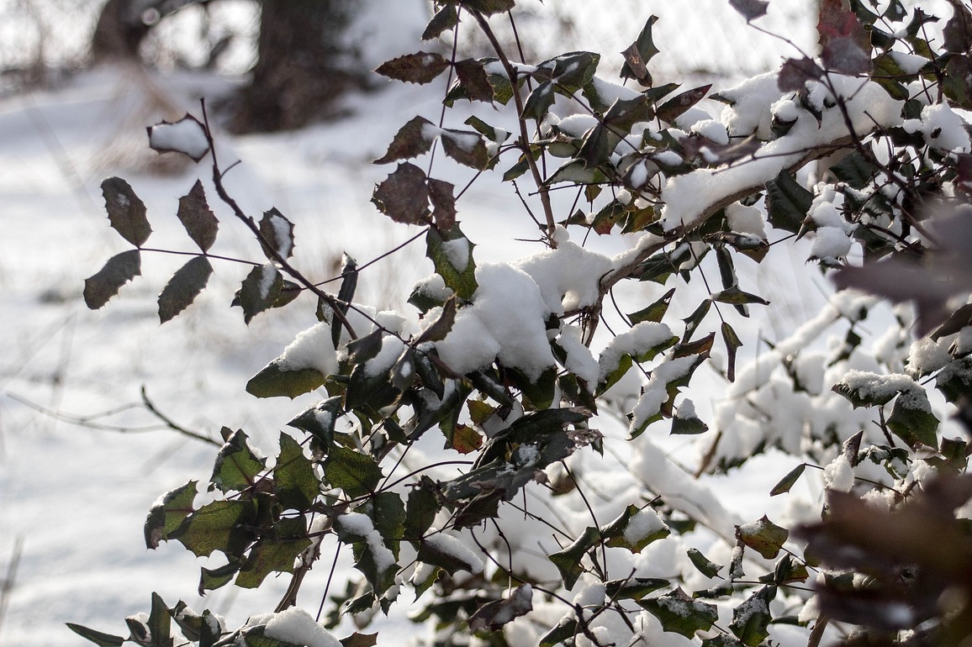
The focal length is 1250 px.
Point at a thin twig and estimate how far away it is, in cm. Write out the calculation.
Pixel: (522, 126)
Edge pixels: (479, 12), (554, 246)
Span in pixels = √((554 − 479)² + (246 − 12)²) = 246 px
True span ≈ 15.6 cm
Depth = focal length × true span ÷ span in pixels = 1250 × 15.6 ÷ 246 = 79.3 cm
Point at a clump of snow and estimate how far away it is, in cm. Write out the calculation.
Pixel: (779, 150)
Edge pixels: (662, 213), (879, 86)
Span in pixels = √((879 − 662)² + (213 − 86)²) = 251 px
True span ≈ 16.3 cm
Depth = focal length × true span ÷ span in pixels = 1250 × 16.3 ÷ 251 = 81.2 cm
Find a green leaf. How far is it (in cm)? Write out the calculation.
Pixel: (680, 612)
Edge pixels: (636, 601), (715, 621)
Span in pixels = √((715 − 636)² + (621 − 601)²) = 81 px
True span ≈ 5.1 cm
Depth = focal length × true span ÷ span in pixels = 1250 × 5.1 ÷ 81 = 78.7 cm
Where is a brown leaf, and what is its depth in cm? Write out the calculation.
Pixel: (414, 68)
Edge pixels: (375, 71), (450, 64)
Span in pixels = √((450 − 375)² + (71 − 64)²) = 75 px
True span ≈ 4.4 cm
Depth = focal length × true span ÷ span in pixels = 1250 × 4.4 ÷ 75 = 73.3 cm
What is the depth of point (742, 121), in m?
0.825
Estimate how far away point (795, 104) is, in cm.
78.4
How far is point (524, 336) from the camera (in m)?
0.733
